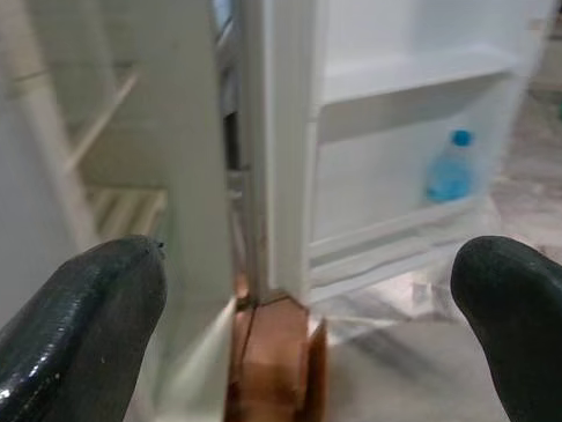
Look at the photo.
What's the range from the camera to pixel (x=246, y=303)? 32.6 inches
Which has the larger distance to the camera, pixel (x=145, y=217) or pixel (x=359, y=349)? pixel (x=359, y=349)
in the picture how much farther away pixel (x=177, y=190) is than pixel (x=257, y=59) 3.5 inches
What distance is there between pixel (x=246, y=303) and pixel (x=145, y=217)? 11.9 inches
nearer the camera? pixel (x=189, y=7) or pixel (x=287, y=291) pixel (x=189, y=7)
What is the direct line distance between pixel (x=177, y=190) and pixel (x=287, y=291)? 11.0 inches
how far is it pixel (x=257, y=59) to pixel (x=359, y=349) 26.3 inches
